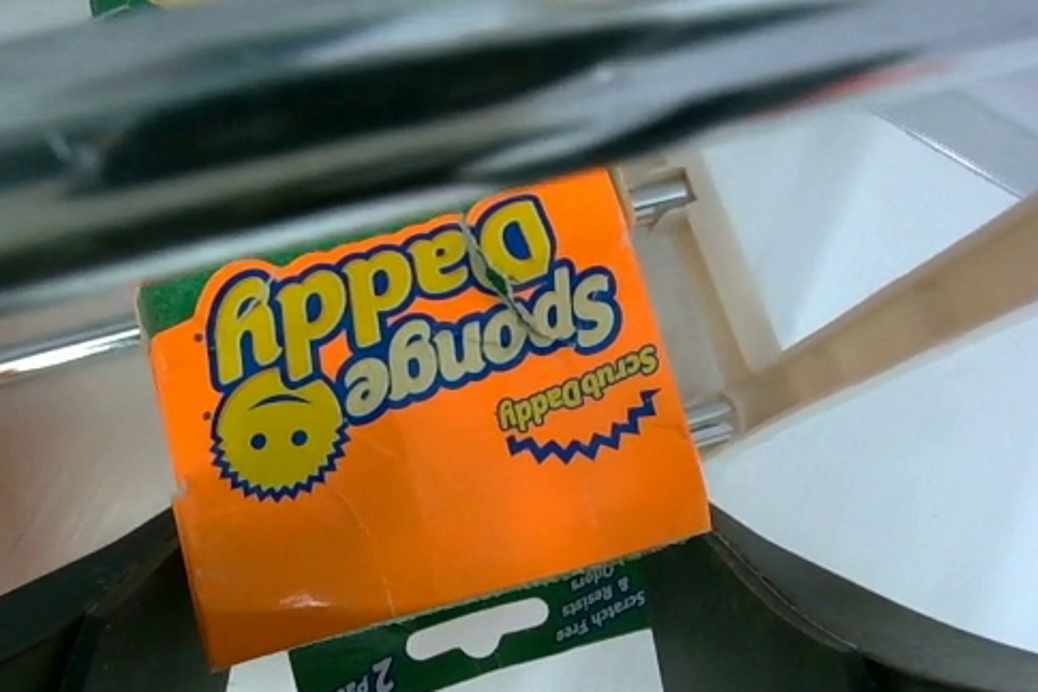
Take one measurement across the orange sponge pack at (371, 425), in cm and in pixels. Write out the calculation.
Physical size ≈ 5.9 cm
Opposite edges: (175, 479), (662, 346)
Apparent size = √((662 - 175)² + (479 - 346)²) = 505 px
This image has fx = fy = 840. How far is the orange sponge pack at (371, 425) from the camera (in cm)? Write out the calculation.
Depth = focal length × physical size / apparent size = 840 × 5.9 / 505 = 9.8 cm
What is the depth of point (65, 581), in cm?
9.7
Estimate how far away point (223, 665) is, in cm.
9.6
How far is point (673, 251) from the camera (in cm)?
23.3
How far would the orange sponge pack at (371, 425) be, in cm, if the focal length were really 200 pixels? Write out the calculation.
Depth = focal length × physical size / apparent size = 200 × 5.9 / 505 = 2.3 cm
